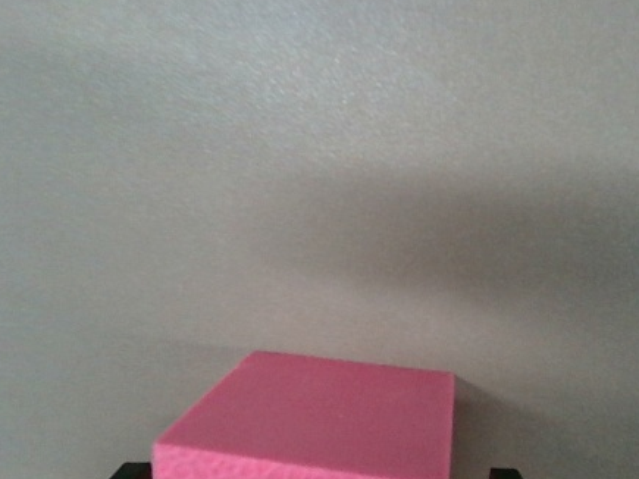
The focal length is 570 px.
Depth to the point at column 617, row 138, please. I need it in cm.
14.0

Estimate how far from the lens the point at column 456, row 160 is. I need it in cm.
15.0

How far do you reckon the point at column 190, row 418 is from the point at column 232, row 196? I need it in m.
0.065

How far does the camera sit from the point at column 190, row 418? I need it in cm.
12.8

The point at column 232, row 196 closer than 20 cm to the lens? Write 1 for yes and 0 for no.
1

